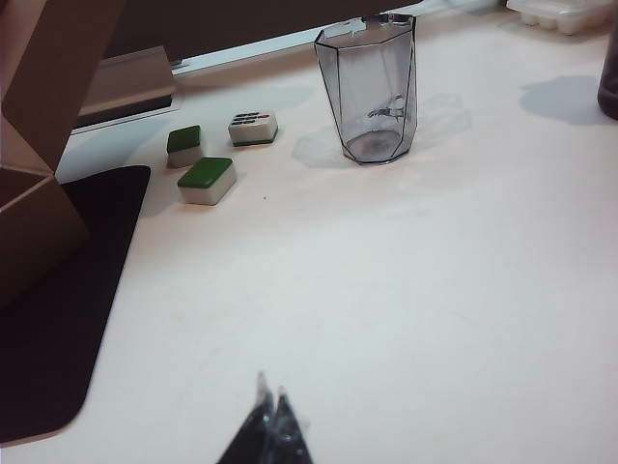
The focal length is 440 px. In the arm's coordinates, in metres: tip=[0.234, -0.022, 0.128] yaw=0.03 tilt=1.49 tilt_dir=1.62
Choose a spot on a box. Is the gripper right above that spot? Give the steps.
Box: at (39, 145)
Where the gripper would land: below the picture
Gap right in the picture ~ -0.201 m
Gap up in the picture ~ 0.233 m
Picture right, in the arm's axes = (cos(yaw), sin(yaw)) = (cos(0.03), sin(0.03)) = (1.000, 0.030)
Picture up, in the arm's axes = (-sin(yaw), cos(yaw)) = (-0.030, 1.000)
Move = gap right * picture right + gap up * picture up = -0.201 * (1.000, 0.030) + 0.233 * (-0.030, 1.000) = (-0.208, 0.227) m
Goal = tip + move = (0.234, -0.022) + (-0.208, 0.227) = (0.026, 0.205) m
Distance to move = sqrt((-0.208)**2 + 0.227**2) = 0.308 m
Lined up (within 0.02 m)? 0.308 >= 0.02, so no
